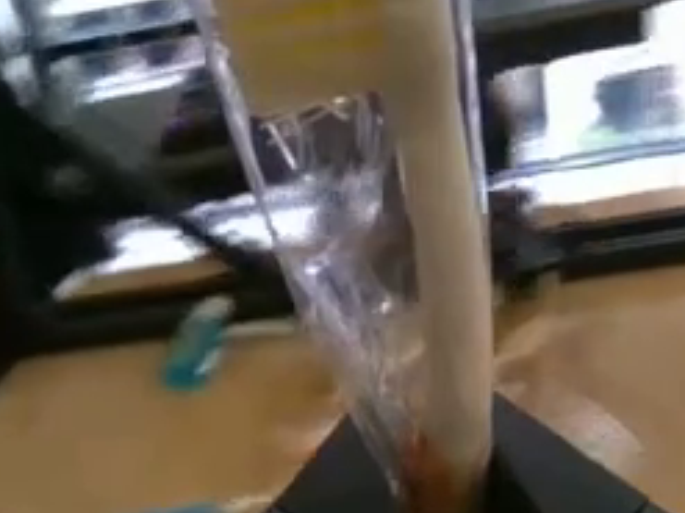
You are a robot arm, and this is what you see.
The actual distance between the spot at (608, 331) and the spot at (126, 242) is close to four hundred forty-one millimetres.
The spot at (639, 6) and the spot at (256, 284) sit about six hundred fourteen millimetres from each other.
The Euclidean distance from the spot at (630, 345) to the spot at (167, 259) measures four hundred thirty millimetres.
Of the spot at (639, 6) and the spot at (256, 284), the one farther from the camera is the spot at (639, 6).
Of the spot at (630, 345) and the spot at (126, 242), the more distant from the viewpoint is the spot at (126, 242).
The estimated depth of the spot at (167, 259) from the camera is eight hundred seventeen millimetres.
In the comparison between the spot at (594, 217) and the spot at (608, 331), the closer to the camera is the spot at (608, 331).
